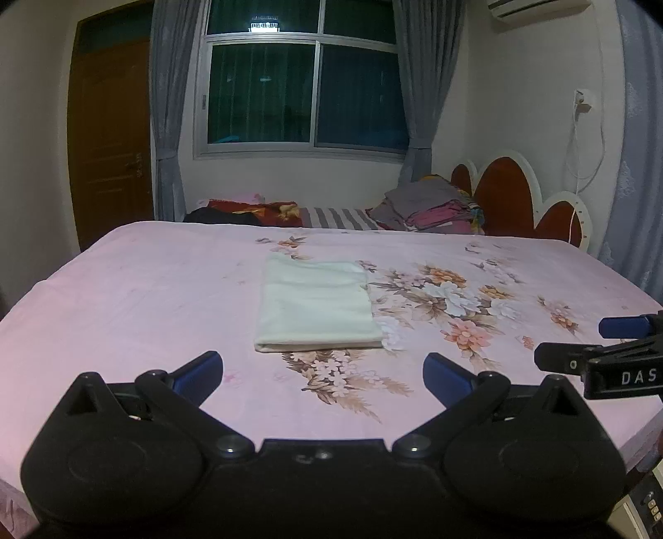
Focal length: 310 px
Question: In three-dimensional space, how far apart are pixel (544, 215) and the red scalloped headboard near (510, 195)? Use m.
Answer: ~0.33 meters

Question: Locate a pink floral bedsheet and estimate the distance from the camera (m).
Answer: (137, 290), 0.52 meters

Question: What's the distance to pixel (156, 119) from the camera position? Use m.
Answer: ~1.68 meters

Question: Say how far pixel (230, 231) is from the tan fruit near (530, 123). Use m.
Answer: no tan fruit in this image

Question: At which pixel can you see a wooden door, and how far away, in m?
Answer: (112, 137), 1.73 meters

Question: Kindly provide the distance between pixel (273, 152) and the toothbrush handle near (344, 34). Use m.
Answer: not in the image

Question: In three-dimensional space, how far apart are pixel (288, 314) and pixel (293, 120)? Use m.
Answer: ~2.06 meters

